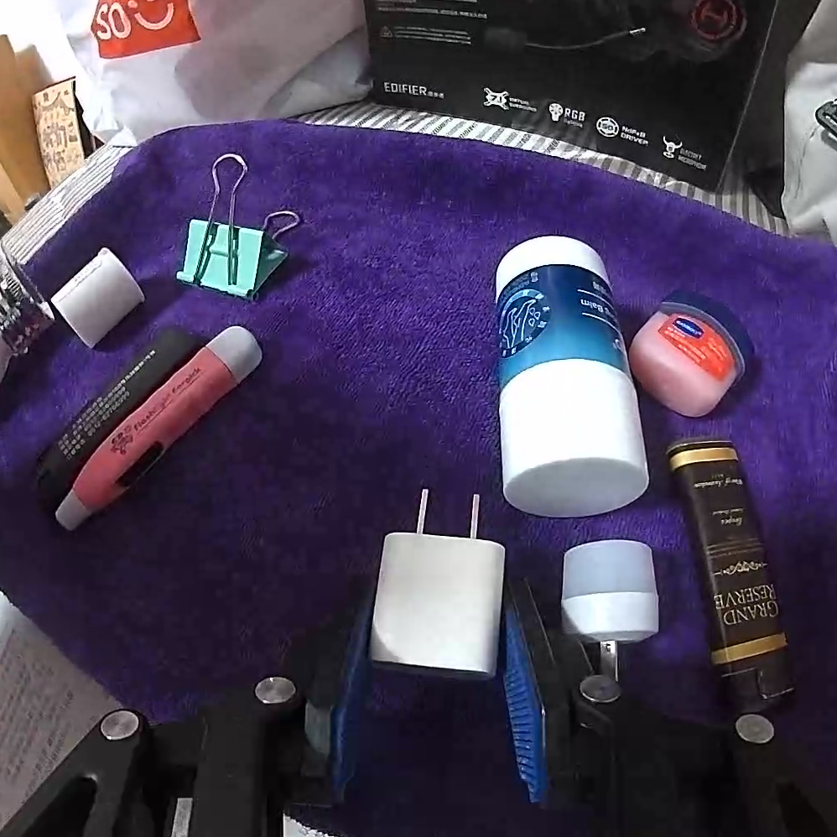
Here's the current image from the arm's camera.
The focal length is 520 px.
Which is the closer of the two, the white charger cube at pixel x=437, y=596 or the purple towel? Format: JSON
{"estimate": "white charger cube"}
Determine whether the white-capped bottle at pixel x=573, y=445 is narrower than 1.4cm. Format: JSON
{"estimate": false}
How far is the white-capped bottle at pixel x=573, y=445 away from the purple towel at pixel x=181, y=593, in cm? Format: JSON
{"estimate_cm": 11.1}
